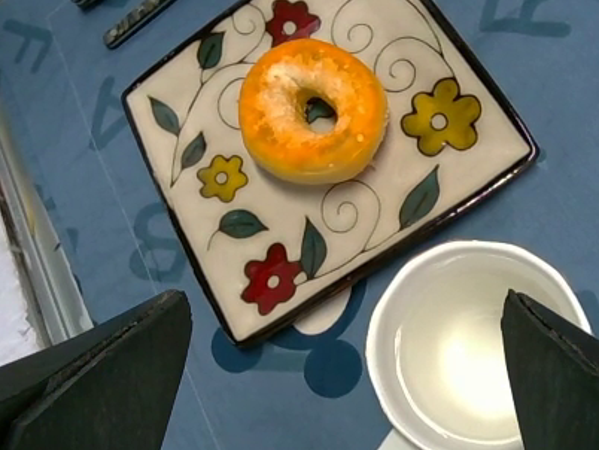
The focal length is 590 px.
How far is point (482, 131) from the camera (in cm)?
33.8
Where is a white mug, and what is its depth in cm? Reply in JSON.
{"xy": [474, 359], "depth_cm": 24.9}
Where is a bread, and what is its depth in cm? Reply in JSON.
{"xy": [312, 109], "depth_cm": 36.5}
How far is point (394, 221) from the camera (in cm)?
33.9
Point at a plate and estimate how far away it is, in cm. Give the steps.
Pixel: (452, 166)
Opposite edges: (173, 221), (457, 35)
Size in pixels = √((457 − 173)² + (221 − 35)²) = 339 px
True size ≈ 21.4 cm
Distance from the camera = focal length × true size ÷ size in pixels = 590 × 21.4 ÷ 339 = 37.2 cm
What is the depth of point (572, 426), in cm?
10.3
